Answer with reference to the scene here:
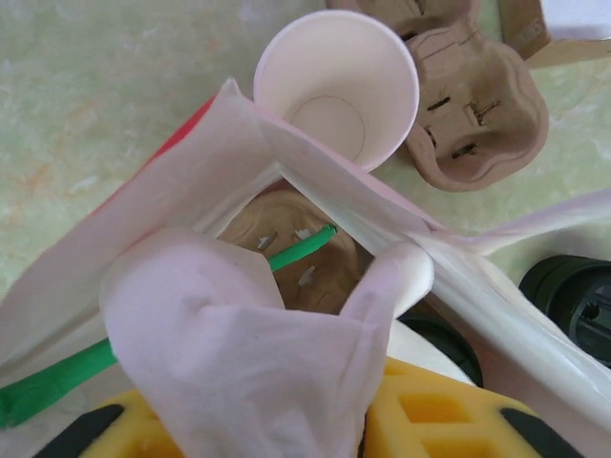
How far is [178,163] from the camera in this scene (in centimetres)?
8.6

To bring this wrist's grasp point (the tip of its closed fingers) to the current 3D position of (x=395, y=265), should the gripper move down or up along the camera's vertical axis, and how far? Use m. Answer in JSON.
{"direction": "up", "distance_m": 0.021}

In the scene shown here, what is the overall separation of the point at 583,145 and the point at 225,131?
0.375 metres

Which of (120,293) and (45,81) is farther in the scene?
(45,81)

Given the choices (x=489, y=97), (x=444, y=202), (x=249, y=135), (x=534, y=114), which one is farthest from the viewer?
(x=444, y=202)

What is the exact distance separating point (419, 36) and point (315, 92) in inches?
3.65

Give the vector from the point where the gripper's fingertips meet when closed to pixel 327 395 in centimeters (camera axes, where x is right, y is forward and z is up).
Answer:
(0.3, -3.4, 0.2)

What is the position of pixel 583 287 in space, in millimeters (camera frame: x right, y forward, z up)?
(214, 286, -45)

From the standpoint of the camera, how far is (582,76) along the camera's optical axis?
1.105 feet

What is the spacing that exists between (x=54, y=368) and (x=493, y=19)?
15.86 inches

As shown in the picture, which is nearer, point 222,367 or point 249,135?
point 222,367

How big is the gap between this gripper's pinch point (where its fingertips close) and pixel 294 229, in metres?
0.242

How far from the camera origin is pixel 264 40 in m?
0.340

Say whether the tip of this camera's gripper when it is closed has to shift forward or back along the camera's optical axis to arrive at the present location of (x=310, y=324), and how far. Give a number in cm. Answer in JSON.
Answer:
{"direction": "back", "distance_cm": 3.1}

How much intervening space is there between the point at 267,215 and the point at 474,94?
20.5 centimetres

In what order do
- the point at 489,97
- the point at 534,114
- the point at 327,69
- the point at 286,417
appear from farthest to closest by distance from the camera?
1. the point at 489,97
2. the point at 534,114
3. the point at 327,69
4. the point at 286,417

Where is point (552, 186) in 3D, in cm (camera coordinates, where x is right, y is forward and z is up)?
(22.6, 34.1, 3.9)

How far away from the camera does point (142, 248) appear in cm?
8.4

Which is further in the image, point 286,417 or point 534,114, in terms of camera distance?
point 534,114

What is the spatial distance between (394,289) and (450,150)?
0.278 metres

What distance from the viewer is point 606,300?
0.283 meters

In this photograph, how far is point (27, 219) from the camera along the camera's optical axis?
0.350 m

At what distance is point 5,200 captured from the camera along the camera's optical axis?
0.349m

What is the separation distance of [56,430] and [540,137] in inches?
13.09

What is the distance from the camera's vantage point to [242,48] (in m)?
0.341

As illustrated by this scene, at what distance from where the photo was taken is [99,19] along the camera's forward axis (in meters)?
0.342

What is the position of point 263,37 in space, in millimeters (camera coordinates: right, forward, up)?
(-38, 340, 174)
